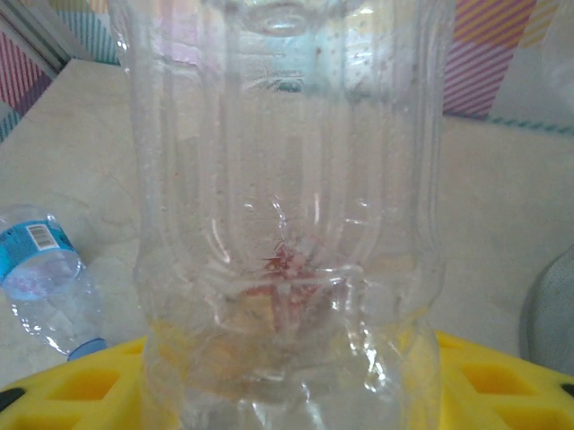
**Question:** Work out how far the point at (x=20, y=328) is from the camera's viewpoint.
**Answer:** 0.383 m

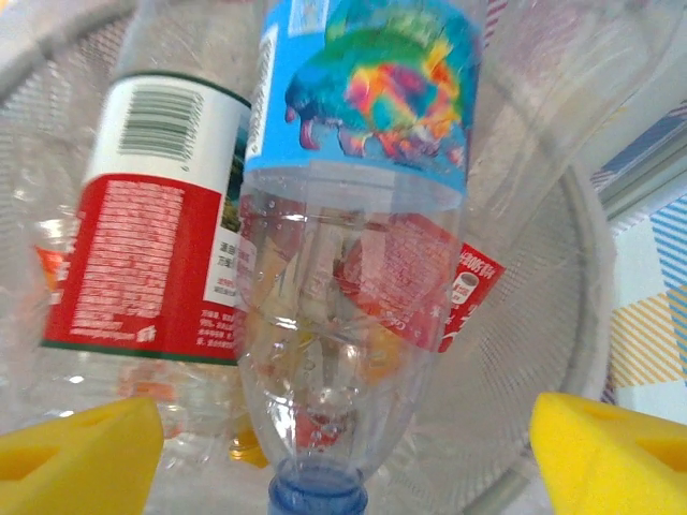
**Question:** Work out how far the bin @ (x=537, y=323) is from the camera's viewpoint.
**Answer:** 0.184 m

